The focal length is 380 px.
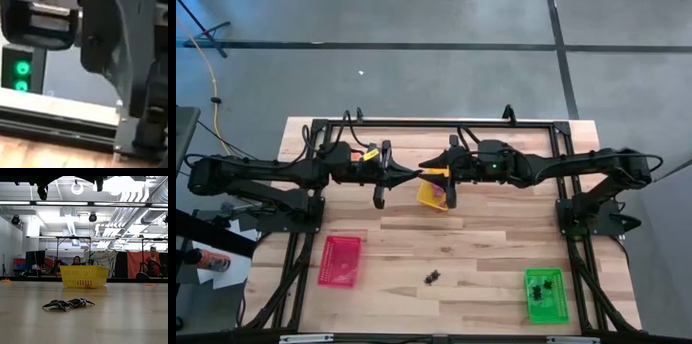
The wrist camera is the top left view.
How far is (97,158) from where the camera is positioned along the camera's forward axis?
0.658 metres

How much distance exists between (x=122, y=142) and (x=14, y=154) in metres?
0.178

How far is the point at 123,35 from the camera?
0.464ft

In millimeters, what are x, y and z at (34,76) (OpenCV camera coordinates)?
(-221, -32, 1871)

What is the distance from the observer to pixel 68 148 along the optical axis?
2.226 feet

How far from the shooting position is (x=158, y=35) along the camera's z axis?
0.182 meters

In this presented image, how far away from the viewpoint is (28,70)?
2216 mm

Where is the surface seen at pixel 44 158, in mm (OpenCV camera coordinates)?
(-61, 122, 648)

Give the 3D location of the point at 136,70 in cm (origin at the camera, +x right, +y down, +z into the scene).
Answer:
(1.7, -0.5, 12.2)

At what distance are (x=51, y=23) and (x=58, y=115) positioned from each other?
1.895 feet

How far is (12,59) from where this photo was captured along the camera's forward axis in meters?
2.254

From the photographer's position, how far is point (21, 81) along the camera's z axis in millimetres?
2249

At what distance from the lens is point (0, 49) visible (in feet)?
12.164

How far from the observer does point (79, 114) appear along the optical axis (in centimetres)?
79.1

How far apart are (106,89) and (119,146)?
38.52 inches
